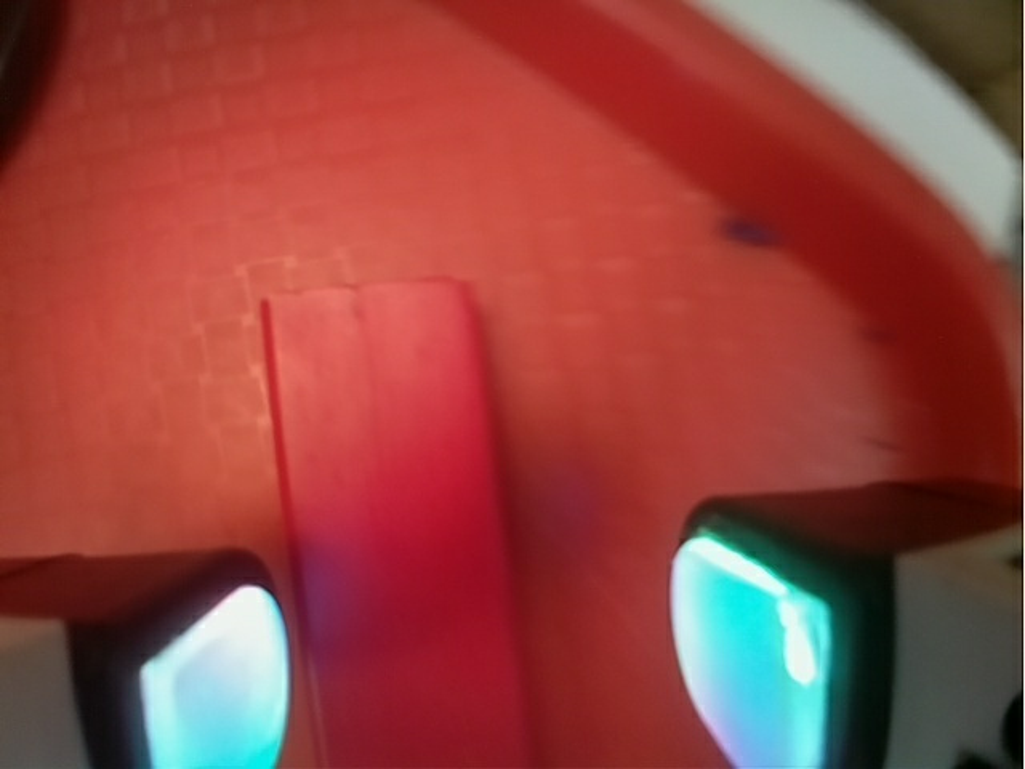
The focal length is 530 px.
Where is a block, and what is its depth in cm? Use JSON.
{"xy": [393, 531], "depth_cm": 7.6}
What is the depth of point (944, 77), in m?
0.100
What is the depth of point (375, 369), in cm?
7.7
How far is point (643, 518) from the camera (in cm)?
8.8
